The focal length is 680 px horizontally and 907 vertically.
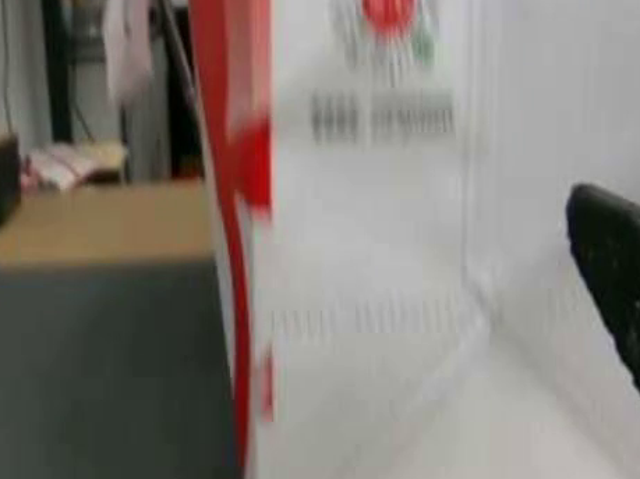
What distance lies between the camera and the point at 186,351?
49.8 centimetres

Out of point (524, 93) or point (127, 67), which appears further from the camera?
point (127, 67)

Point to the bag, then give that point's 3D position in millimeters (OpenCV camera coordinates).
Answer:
(516, 124), at (74, -34, 272)

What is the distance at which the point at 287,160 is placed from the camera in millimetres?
258

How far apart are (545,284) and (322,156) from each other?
10.0 cm

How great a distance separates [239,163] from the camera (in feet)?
0.880

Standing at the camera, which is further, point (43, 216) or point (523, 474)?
point (43, 216)

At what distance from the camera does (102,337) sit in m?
0.516

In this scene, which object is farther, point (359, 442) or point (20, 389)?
point (20, 389)

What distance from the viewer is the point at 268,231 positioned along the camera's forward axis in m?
0.262

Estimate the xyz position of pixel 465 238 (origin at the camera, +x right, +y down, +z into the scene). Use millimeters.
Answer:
(56, -1, 280)

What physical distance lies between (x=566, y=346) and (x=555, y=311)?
0.013 m

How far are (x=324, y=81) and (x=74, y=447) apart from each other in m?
0.245

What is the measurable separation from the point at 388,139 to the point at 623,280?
0.157 m

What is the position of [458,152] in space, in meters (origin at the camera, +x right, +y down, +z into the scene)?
(0.052, -0.026, 0.272)

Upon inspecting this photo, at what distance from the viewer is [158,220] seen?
0.770 meters

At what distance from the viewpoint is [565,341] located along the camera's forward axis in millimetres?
295

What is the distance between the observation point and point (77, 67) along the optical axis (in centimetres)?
179.6
